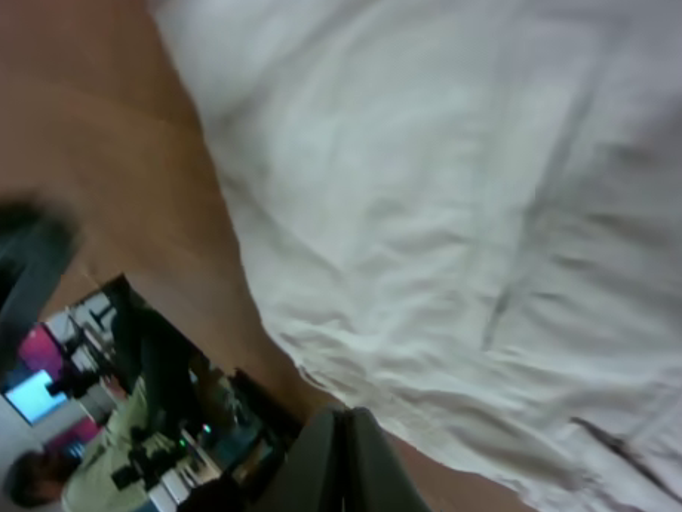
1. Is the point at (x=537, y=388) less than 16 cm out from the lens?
no
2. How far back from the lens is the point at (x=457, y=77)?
about 17.6 cm
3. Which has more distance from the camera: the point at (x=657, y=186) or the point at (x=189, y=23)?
the point at (x=189, y=23)
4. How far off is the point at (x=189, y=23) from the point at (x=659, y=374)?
about 29.8 cm
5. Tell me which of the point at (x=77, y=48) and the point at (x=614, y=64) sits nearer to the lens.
the point at (x=614, y=64)
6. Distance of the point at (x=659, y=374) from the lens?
about 18.0 cm
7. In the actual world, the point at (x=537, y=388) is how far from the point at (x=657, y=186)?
about 12.2 cm
